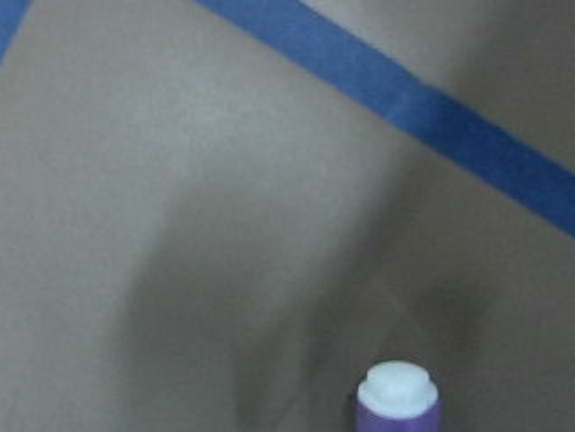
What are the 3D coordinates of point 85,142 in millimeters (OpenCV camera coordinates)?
(-38, -14, 158)

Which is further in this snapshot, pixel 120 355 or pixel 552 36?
pixel 120 355

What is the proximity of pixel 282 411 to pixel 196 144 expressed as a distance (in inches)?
2.26

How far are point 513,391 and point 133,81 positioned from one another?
96mm

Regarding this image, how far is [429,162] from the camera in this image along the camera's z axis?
15.4cm

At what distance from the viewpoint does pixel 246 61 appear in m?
0.152

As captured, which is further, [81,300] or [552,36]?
[81,300]

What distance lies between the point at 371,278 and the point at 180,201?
4.0 centimetres

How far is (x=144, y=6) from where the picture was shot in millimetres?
151

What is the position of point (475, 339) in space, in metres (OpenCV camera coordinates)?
(0.037, 0.024, 0.163)

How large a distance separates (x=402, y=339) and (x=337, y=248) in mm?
23

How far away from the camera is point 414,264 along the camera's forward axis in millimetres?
160

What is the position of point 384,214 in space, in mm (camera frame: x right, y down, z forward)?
(18, 0, 157)

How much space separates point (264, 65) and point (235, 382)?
0.064 meters

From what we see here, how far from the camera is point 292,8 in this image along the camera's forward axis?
5.84 inches

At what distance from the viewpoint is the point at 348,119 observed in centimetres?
15.3

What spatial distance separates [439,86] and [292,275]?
46mm

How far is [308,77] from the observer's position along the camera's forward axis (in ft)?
0.497

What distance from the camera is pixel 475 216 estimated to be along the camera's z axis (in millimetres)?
156

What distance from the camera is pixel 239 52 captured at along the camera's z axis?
0.496 ft
